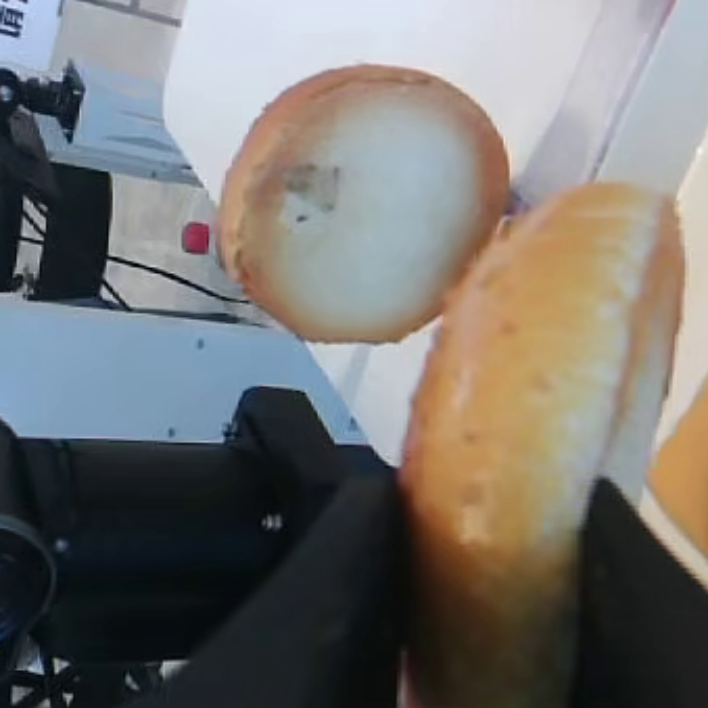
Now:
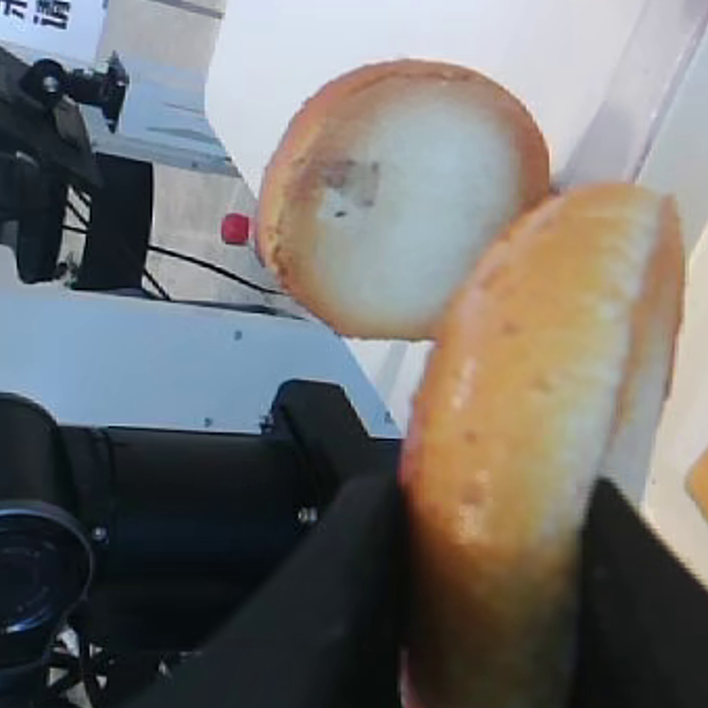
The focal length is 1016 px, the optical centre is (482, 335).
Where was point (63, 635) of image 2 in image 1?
[26, 651]
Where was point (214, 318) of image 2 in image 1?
[174, 327]
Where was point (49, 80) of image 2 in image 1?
[3, 89]
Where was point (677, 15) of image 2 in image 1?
[632, 19]
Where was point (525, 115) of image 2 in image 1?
[484, 119]
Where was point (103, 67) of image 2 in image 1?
[58, 76]
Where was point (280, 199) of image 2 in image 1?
[241, 204]
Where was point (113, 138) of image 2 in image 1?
[70, 148]
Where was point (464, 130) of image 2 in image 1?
[424, 134]
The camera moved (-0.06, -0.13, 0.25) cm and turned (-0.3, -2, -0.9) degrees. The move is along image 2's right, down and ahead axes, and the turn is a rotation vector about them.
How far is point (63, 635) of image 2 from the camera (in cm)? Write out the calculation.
Match in image 1: (26, 651)
Lens distortion: small
Without the rotation = (26, 651) rotated by (0.3, 2, 0.9) degrees = (64, 634)
Shift in x = 64 - 63 = 1 px, too small to triangulate
Depth by eye ≈ 44.0 cm
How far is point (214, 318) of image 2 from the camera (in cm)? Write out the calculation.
Match in image 1: (174, 327)
Lens distortion: small
Without the rotation = (174, 327) rotated by (0.3, 2, 0.9) degrees = (213, 317)
Shift in x = 213 - 214 = -1 px, too small to triangulate
Depth by eye ≈ 97.0 cm
